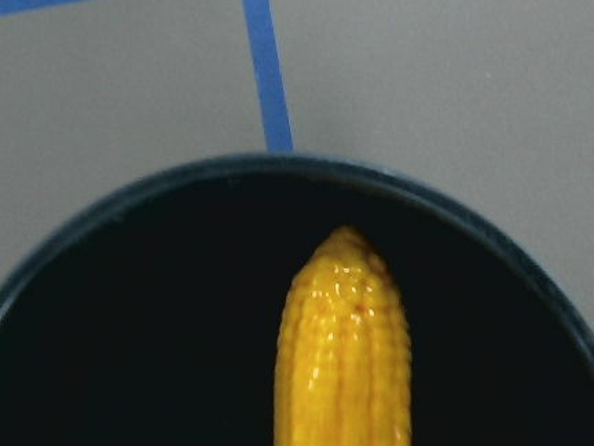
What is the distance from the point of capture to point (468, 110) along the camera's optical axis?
23.9 centimetres

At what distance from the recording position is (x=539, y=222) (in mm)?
239

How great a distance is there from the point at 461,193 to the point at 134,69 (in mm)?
134

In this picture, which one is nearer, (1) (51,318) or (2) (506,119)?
(1) (51,318)

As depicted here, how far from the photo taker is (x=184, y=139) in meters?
0.241

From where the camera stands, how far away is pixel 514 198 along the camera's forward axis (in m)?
0.239

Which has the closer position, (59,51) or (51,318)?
(51,318)

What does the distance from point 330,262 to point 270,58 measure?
0.373 feet

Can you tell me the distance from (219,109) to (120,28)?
50 mm

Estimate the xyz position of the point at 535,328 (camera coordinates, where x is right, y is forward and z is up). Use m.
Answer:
(0.065, 0.175, -0.028)

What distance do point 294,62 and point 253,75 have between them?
0.017 metres

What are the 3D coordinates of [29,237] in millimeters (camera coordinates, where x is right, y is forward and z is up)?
(-103, 243, -6)

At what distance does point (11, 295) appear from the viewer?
15.5 centimetres

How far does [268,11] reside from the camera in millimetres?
240

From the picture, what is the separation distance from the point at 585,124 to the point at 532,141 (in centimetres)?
2.0

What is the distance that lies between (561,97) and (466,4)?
50mm

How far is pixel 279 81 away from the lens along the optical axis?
240 mm

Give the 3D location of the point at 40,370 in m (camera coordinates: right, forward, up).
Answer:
(-0.074, 0.184, -0.043)

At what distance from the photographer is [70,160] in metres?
0.243

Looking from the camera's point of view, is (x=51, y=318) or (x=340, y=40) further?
(x=340, y=40)

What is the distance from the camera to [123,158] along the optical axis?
0.794 ft
